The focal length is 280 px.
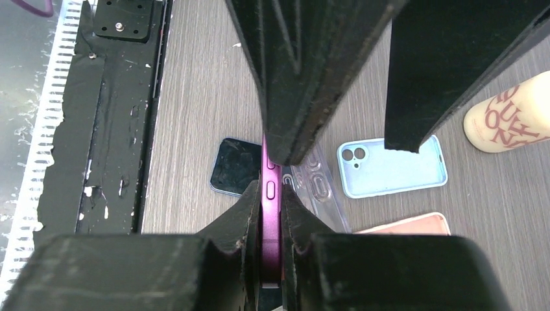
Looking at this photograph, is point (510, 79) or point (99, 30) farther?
point (510, 79)

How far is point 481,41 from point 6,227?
44.6cm

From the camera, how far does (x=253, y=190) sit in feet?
0.412

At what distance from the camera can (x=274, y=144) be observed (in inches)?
3.91

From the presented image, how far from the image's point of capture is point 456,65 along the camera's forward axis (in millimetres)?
104

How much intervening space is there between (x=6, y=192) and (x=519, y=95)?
0.610 metres

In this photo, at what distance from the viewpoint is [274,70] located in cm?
7.9

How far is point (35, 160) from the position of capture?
329 mm

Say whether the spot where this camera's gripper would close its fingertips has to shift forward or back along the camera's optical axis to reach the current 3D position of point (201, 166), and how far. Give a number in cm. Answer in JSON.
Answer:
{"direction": "forward", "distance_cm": 20.7}

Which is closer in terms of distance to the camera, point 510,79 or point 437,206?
point 437,206

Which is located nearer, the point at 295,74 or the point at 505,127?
the point at 295,74

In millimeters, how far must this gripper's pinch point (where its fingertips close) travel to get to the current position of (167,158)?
245

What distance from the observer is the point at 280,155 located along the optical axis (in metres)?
0.100

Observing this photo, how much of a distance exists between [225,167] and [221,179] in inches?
0.60

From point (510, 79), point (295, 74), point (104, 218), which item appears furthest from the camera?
point (510, 79)

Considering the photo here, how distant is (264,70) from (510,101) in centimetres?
39.3

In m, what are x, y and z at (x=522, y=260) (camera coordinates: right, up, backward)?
(0.340, -0.145, -0.384)

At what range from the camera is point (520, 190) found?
0.408 meters

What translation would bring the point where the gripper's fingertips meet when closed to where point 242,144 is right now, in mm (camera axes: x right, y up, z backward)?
(-41, 32, -210)

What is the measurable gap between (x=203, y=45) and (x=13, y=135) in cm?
25.7

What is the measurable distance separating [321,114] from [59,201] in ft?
1.198

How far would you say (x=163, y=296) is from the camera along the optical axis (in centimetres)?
3.0

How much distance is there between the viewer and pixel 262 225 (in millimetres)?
106

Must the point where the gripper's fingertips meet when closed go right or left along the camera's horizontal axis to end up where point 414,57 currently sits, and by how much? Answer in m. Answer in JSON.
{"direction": "right", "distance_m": 0.061}

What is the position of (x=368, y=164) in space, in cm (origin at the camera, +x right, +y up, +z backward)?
(12.5, -1.2, -38.2)

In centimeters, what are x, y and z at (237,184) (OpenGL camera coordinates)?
(-4.8, -3.6, -34.8)

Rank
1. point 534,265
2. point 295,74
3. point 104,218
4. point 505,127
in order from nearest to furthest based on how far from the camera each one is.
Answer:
point 295,74 < point 104,218 < point 505,127 < point 534,265
